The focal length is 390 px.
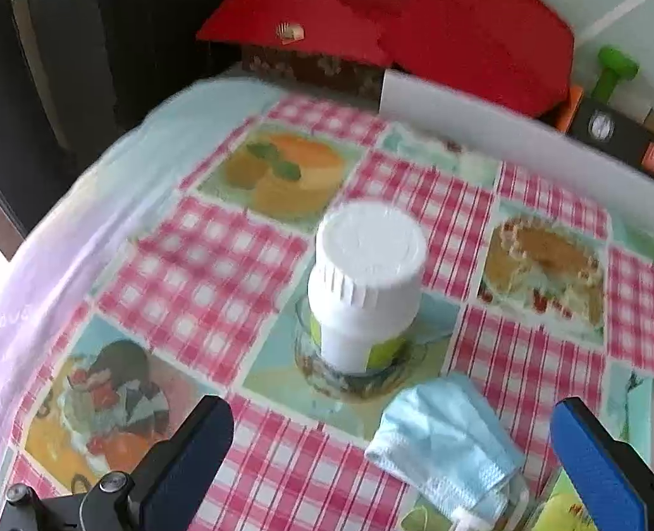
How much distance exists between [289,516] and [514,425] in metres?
0.151

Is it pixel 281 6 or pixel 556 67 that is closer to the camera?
pixel 556 67

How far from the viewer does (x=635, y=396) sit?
0.201 metres

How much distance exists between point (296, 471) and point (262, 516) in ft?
0.115

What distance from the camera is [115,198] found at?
316 millimetres

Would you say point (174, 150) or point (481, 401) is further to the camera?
point (174, 150)

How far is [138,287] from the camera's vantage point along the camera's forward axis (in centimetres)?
26.3

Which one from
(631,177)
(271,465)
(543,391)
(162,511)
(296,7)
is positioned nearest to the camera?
(162,511)

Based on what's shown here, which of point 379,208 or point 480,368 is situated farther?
point 480,368

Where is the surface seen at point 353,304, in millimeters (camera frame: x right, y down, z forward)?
(12, 17, 169)

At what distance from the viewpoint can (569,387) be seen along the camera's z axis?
22.6 centimetres

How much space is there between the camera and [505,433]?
0.190 m

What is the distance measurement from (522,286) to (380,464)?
17.7cm

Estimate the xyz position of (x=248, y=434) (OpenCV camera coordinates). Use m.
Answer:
(-0.050, 0.099, 0.213)

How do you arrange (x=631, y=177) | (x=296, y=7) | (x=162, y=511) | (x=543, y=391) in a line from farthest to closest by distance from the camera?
(x=296, y=7), (x=631, y=177), (x=543, y=391), (x=162, y=511)

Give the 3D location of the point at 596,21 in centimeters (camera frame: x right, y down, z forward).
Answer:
(42.0, -42.4, 43.4)

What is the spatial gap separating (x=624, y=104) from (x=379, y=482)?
0.716 m

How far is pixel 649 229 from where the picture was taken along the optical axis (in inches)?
13.70

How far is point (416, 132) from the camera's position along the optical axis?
1.235 feet

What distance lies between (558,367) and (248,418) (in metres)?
0.215

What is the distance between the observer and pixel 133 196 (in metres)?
0.317

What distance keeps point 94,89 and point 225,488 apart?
25.15 inches

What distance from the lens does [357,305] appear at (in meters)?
0.169
